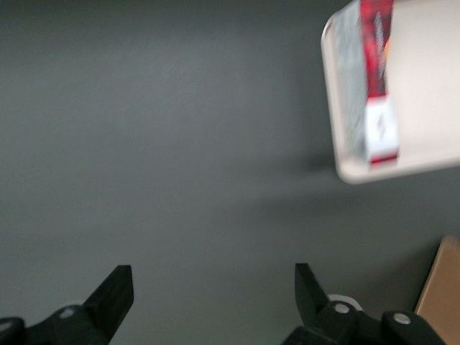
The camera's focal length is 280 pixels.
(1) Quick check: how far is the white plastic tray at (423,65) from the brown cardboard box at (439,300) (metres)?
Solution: 0.397
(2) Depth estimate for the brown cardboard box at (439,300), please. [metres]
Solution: 0.482
